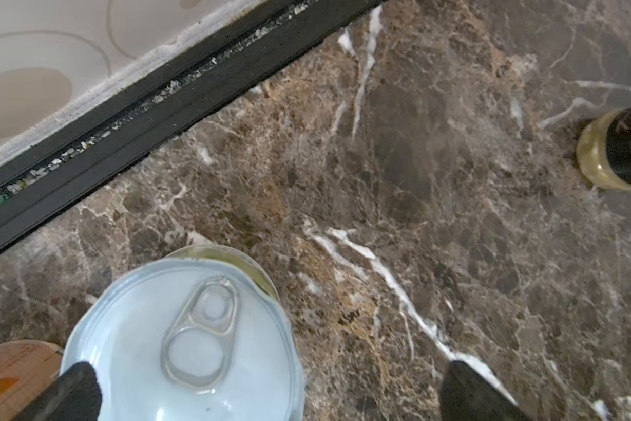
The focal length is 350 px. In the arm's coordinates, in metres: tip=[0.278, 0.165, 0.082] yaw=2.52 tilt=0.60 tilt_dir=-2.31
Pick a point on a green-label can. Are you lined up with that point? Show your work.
Green-label can: at (190, 376)
Going straight down, the gripper lands at: (259, 368)
Gap right in the image ≈ -0.022 m
Gap up in the image ≈ -0.002 m
Image right, in the arm's axes = (cos(yaw), sin(yaw)) = (cos(2.52), sin(2.52)) = (-0.813, 0.582)
Image up, in the arm's axes = (-sin(yaw), cos(yaw)) = (-0.582, -0.813)
Move = gap right * image right + gap up * image up = -0.022 * (-0.813, 0.582) + (-0.002) * (-0.582, -0.813) = (0.019, -0.011) m
New position = tip + move = (0.278, 0.165) + (0.019, -0.011) = (0.297, 0.154) m
Distance to move = sqrt(0.019^2 + (-0.011)^2) = 0.022 m
Lined up (within 0.02 m)? 0.022 >= 0.02, so no
